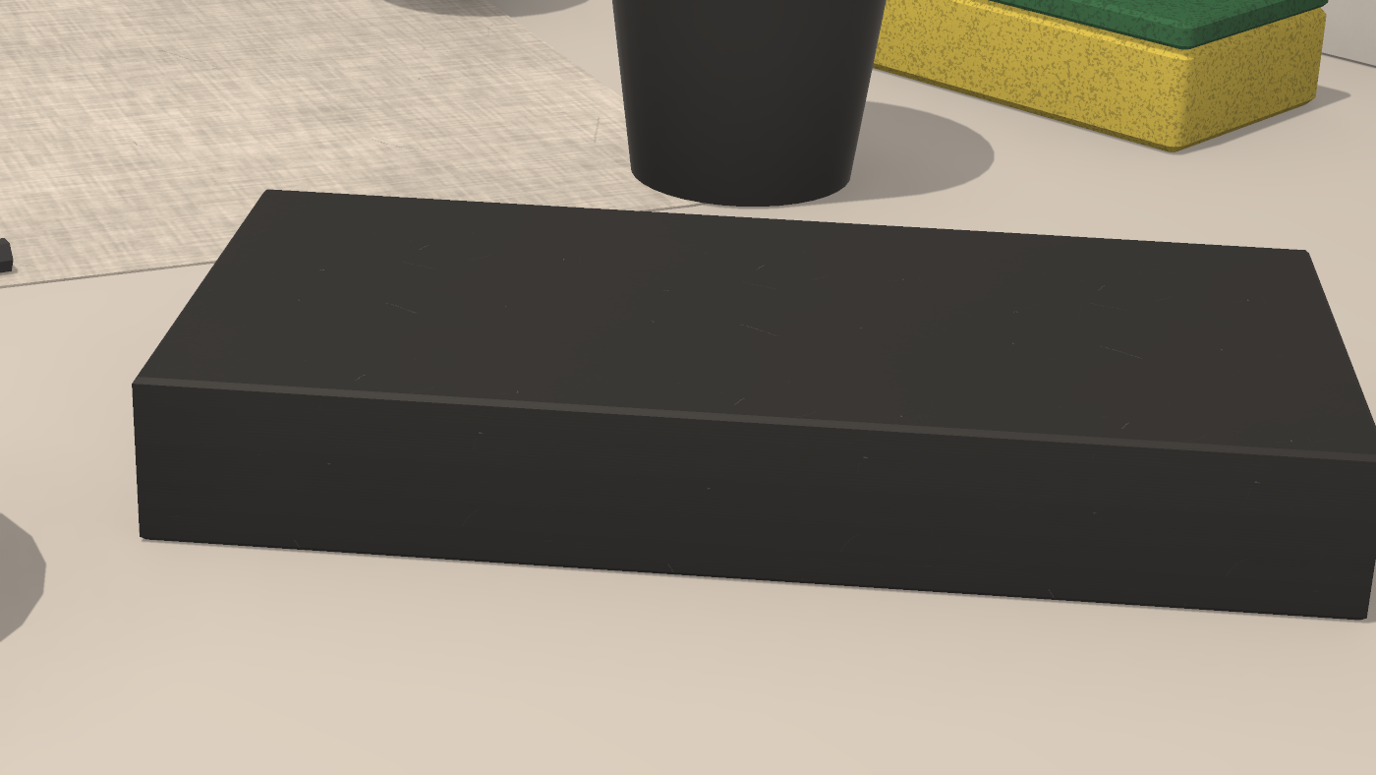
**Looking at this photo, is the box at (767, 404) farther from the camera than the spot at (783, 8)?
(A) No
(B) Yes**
A

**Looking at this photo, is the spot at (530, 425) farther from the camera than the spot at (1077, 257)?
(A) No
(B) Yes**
A

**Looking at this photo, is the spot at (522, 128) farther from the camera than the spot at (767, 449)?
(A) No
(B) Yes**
B

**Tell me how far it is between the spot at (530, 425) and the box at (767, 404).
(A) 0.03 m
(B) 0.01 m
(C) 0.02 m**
A

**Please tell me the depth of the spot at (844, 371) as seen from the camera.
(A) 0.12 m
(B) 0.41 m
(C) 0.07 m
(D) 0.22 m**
B

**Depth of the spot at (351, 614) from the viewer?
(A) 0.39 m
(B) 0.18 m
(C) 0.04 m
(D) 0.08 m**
A

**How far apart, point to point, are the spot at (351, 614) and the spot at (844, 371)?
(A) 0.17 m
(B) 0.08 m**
B

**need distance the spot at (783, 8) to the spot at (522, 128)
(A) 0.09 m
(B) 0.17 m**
A

